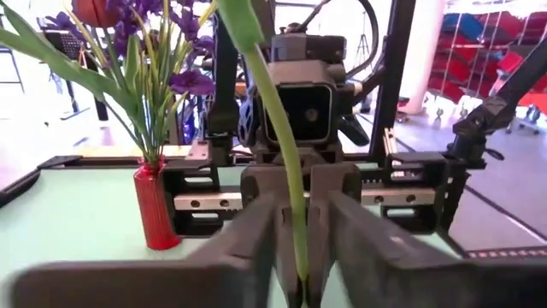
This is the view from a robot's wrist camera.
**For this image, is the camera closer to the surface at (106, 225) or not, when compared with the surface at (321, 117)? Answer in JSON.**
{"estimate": false}

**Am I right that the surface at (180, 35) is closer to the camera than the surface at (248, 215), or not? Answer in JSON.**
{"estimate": false}

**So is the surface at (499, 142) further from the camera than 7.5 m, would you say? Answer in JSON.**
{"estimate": false}

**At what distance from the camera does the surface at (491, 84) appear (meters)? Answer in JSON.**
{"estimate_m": 3.722}

